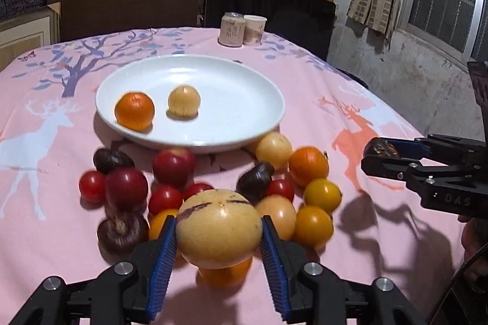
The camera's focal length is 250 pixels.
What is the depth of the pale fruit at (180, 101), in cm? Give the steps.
Actual size ≈ 4.2 cm
Opposite edges: (167, 100), (200, 103)
Size in the image = √((200 - 167)² + (103 - 100)²) = 33 px
Depth = focal length · actual size / size in the image = 250 · 4.2 / 33 = 31.8 cm
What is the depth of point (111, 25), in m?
1.14
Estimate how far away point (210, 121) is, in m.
0.31
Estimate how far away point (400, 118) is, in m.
0.40
